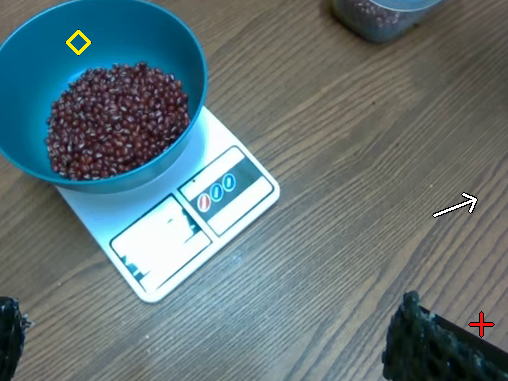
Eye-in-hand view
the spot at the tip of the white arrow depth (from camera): 0.376 m
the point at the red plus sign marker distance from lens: 0.335 m
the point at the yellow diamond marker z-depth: 0.322 m
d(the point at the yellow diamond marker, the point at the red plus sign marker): 0.414 m
